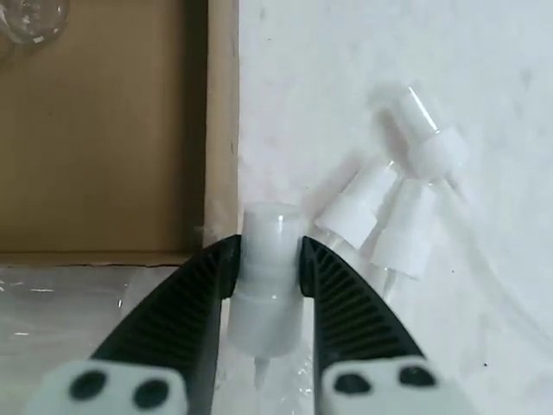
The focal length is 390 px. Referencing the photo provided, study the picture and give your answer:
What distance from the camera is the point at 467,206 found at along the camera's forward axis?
18.5 centimetres

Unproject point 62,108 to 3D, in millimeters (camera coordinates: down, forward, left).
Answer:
(-50, 197, 111)

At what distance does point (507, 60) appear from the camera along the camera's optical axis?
0.635ft

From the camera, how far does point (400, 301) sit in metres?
0.182

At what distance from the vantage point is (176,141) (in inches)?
7.63

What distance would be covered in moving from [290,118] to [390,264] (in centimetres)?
8.5

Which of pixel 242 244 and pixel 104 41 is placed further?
pixel 104 41

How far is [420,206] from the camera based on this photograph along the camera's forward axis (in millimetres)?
174

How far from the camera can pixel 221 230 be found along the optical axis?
0.133 metres

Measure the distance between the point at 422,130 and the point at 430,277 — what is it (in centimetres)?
6.7

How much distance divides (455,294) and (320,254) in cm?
8.7

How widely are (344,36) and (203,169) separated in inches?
3.84

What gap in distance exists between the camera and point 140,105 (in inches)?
7.72

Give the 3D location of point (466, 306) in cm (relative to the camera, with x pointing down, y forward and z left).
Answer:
(4.5, 18.0, -8.4)

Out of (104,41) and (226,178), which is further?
(104,41)

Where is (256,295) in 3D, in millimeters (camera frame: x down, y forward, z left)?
(30, 134, 9)

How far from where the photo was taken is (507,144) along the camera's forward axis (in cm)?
18.8

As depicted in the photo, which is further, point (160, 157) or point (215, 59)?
point (160, 157)

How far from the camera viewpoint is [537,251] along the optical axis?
182 millimetres

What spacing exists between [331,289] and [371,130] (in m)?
0.105

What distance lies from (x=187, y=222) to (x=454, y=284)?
5.08 inches
